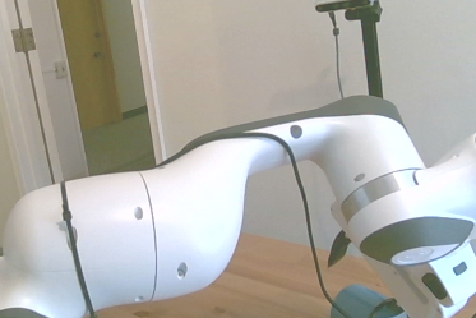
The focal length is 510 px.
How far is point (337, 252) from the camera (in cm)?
73.4
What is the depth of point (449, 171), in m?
0.470
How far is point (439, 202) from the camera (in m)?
0.462
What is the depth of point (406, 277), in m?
0.621
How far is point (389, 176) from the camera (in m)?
0.479
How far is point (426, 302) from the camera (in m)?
0.604
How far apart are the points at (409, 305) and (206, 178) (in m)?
0.376
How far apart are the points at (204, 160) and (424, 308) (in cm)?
36.7
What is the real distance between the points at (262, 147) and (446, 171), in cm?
17.1
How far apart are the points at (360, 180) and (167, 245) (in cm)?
22.0
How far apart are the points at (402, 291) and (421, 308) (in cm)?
2.8
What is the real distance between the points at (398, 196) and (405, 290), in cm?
21.9
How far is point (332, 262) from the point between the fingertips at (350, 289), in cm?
4.8
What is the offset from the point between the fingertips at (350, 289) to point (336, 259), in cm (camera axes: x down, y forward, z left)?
-4.6, -1.0, 2.4
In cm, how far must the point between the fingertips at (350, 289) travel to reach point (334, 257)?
5.6
